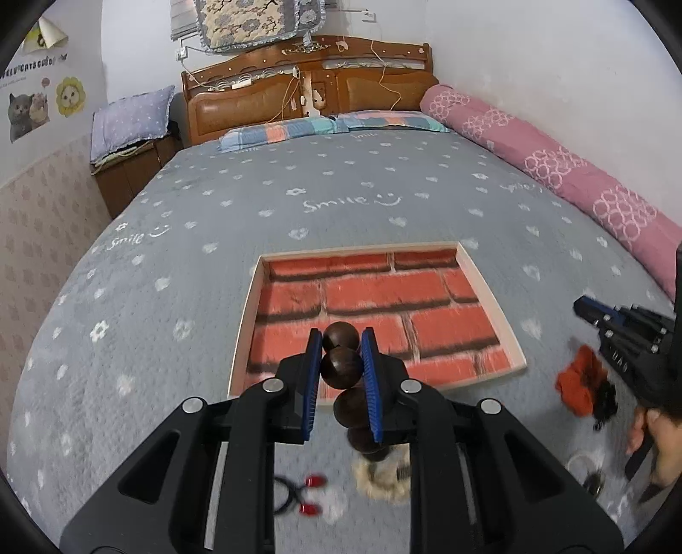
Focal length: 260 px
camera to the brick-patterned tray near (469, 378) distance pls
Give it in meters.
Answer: About 0.264 m.
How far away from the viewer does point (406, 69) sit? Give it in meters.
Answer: About 1.449 m.
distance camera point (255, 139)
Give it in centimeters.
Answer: About 118.0 cm.
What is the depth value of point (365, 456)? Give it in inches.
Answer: About 8.2 in.
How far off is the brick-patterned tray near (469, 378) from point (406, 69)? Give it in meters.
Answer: About 2.007 m.
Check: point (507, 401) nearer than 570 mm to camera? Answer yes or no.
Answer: Yes.
